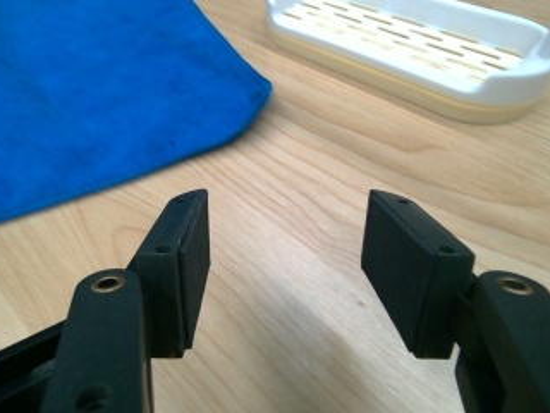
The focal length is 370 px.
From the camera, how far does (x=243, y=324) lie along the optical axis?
0.13 m

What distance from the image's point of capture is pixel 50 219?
15.7cm

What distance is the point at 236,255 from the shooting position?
5.67 inches

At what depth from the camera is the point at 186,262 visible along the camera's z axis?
0.07 m

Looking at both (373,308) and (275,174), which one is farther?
(275,174)

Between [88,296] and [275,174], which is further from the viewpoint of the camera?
[275,174]

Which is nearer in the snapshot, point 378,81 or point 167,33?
point 378,81

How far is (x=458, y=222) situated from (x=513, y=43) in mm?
119

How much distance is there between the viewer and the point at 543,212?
15.3cm

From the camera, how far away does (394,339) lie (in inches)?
4.84

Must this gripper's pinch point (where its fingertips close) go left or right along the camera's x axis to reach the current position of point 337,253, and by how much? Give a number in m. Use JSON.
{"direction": "right", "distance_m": 0.020}

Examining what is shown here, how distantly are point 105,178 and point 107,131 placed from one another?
35mm

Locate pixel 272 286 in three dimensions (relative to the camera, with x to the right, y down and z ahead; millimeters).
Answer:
(-1, 29, 136)

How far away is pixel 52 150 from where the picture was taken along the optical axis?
0.599ft

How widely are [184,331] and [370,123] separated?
0.488 feet

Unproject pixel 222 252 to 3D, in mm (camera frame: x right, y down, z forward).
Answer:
(-21, 18, 145)

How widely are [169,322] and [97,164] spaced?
12.9 cm

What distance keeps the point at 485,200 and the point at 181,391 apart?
13.8cm

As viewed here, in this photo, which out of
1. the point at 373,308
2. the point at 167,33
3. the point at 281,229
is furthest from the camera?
the point at 167,33

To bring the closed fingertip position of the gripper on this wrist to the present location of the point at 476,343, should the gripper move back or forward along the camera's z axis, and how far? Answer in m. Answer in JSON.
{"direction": "back", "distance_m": 0.045}

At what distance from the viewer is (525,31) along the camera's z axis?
19.7cm

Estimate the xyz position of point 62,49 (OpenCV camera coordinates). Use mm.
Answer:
(-147, -109, 249)

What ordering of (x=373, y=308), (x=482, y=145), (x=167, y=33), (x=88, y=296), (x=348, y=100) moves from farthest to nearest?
(x=167, y=33) → (x=348, y=100) → (x=482, y=145) → (x=373, y=308) → (x=88, y=296)

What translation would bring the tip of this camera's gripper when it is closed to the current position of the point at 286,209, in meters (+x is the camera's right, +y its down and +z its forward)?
(0.001, -0.005, 0.045)

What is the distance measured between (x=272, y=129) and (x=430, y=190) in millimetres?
79

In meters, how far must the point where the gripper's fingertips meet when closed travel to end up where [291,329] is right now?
0.04

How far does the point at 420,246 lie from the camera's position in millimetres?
76
